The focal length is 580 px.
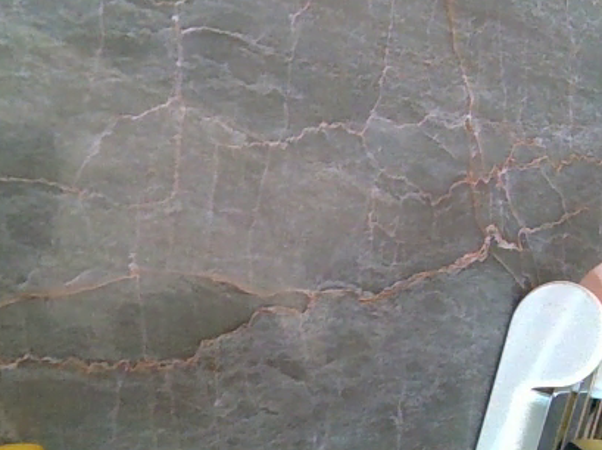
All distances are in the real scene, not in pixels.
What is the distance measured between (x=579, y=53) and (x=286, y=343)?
0.113 m

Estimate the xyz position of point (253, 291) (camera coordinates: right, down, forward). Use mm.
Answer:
(-9, 13, 114)

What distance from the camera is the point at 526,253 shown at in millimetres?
153

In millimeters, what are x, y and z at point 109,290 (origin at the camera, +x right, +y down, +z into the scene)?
(-33, 11, 100)

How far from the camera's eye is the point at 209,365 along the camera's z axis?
110 millimetres

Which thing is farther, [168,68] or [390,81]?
[390,81]

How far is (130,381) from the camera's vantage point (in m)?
0.102

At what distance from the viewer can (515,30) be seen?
147 mm

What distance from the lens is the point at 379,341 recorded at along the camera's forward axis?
0.130 meters

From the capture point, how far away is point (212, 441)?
111 millimetres

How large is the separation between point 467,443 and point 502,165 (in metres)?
0.072

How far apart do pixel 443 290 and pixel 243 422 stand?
0.189 feet

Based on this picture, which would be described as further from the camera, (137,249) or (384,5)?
(384,5)

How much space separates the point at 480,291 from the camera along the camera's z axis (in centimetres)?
14.6

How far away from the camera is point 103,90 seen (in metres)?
0.098

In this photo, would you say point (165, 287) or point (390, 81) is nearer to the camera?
point (165, 287)

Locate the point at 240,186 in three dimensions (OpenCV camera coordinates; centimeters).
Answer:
(-1.2, -0.7, 11.1)

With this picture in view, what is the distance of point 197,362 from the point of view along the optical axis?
0.108m
